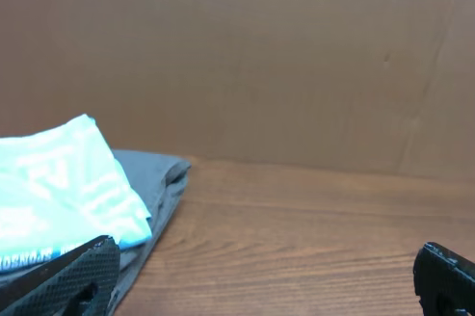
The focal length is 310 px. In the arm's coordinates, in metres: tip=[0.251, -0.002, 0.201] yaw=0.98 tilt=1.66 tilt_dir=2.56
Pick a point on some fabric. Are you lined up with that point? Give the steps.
Fabric: at (156, 171)
Spot straight below the gripper: below the picture
Gap right in the picture: about -0.125 m
Gap up in the picture: about 0.281 m
Picture right, in the arm's axes = (cos(yaw), sin(yaw)) = (cos(0.98), sin(0.98)) = (0.557, 0.830)
Picture up, in the arm's axes = (-sin(yaw), cos(yaw)) = (-0.830, 0.557)
Move = gap right * picture right + gap up * picture up = -0.125 * (0.557, 0.830) + 0.281 * (-0.830, 0.557) = (-0.303, 0.053) m
Target = tip + move = (0.251, -0.002) + (-0.303, 0.053) = (-0.052, 0.051) m
Distance to move = sqrt((-0.303)^2 + 0.053^2) = 0.308 m
Lined up (within 0.02 m)? 0.308 >= 0.02, so no
